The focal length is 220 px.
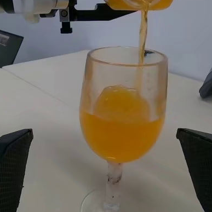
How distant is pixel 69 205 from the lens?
24.0 cm

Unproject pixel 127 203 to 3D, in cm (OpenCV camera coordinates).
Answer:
(2.5, 11.4, 24.9)

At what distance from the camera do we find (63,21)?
8.54 inches

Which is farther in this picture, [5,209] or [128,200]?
[128,200]

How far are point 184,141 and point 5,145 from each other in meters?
0.077

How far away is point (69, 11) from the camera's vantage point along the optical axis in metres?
0.208

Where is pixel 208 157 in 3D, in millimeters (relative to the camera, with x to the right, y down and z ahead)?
(38, 19, 83)

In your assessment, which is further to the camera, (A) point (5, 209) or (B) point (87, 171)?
(B) point (87, 171)

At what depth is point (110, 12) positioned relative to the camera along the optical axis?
218mm

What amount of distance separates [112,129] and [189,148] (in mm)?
66

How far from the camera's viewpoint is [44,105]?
17.79 inches

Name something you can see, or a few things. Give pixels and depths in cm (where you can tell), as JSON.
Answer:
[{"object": "dark laptop", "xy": [1, 43], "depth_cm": 90.5}, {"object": "translucent orange-yellow drink", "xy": [121, 131], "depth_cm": 15.5}, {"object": "clear stemmed wine glass", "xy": [121, 147]}]

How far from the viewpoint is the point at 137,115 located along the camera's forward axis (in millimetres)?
153

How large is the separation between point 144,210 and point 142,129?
0.135 metres

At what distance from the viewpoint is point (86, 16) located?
21.7 cm

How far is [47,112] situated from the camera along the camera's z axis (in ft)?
1.395

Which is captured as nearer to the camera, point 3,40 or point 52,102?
point 52,102

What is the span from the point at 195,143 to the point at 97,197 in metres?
0.192
